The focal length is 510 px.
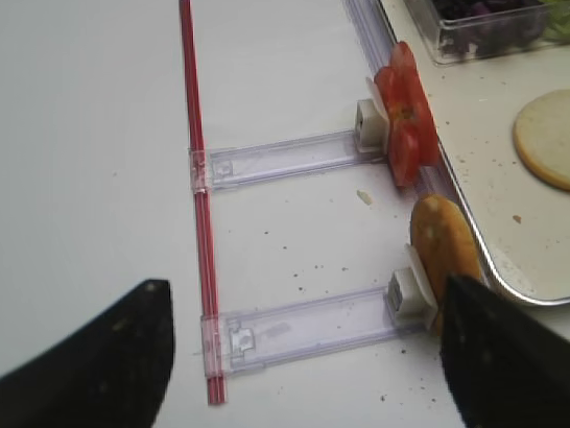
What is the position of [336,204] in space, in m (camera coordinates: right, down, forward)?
(0.039, -0.007, 0.383)

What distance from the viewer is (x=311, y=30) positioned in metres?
0.485

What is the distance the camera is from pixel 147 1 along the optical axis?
526 millimetres

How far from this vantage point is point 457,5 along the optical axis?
17.82 inches

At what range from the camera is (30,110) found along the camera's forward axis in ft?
1.498

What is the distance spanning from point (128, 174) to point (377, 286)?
213 millimetres

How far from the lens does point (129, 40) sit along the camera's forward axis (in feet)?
1.628

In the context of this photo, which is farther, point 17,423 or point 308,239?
point 308,239

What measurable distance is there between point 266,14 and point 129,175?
21.8 cm

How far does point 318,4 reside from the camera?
19.88 inches

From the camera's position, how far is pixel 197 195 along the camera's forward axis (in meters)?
0.396

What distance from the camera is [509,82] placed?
42.9cm

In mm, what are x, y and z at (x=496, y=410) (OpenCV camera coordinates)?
(38, 35, 92)

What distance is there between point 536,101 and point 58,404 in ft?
1.397

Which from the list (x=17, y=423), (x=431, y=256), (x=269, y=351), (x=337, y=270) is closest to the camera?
(x=17, y=423)

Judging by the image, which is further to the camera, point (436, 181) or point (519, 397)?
point (436, 181)

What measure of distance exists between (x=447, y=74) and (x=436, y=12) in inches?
2.10

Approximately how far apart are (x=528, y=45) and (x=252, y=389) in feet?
1.215

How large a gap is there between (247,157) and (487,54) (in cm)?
23.2

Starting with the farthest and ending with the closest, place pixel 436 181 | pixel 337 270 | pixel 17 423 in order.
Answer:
1. pixel 436 181
2. pixel 337 270
3. pixel 17 423

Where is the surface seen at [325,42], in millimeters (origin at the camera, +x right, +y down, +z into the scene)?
(38, -162, 475)

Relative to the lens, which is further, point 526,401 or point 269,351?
point 269,351

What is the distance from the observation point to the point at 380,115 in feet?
1.183
